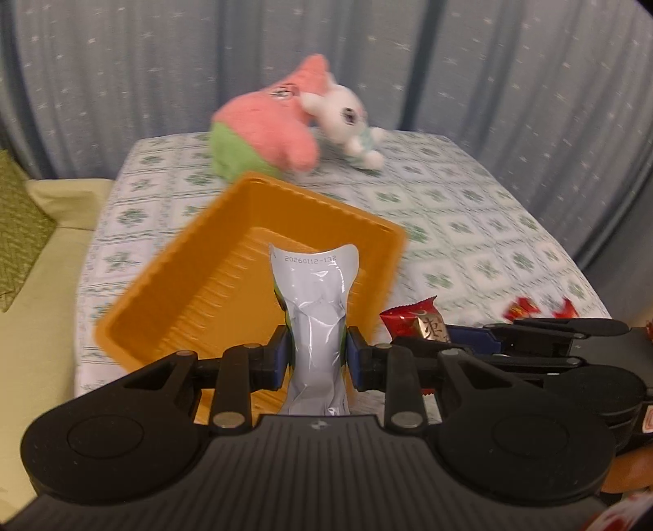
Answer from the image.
From where the picture was taken, the spot at pixel (265, 117) is about 15.6 inches away.
The camera sees the spot at pixel (266, 217) at a depth of 15.2 inches.
The depth at the spot at pixel (158, 376) is 3.1 inches.
From the lens, the spot at pixel (447, 16) is about 21.1 inches away.
Of the spot at pixel (545, 210) and the spot at pixel (118, 37), the one farther from the camera is the spot at pixel (545, 210).
In the real scene, the spot at pixel (265, 117) and the spot at pixel (118, 37) are separated by 23.8 inches, point to point.
The distance between the lens and the spot at pixel (214, 61) is 25.2 inches.
Measured in 3D, the distance from the spot at pixel (266, 217) to the spot at pixel (447, 16) is 27.6 inches.
